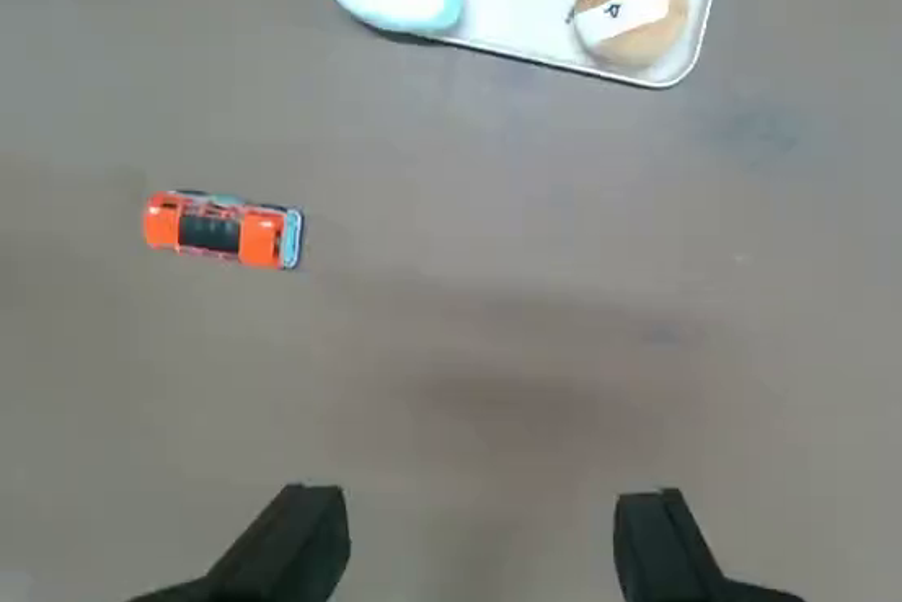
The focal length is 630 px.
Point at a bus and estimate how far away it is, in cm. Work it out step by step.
Location: (222, 227)
Opposite edges: (218, 256), (228, 199)
Span in pixels = √((228 − 218)² + (256 − 199)²) = 58 px
True span ≈ 5.0 cm
Distance from the camera = focal length × true span / span in pixels = 630 × 5.0 / 58 = 54.3 cm
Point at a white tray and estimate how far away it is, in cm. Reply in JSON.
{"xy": [539, 20], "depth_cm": 53.4}
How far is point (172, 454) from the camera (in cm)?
60.8
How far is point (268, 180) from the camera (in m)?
0.557
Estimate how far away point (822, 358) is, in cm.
59.7
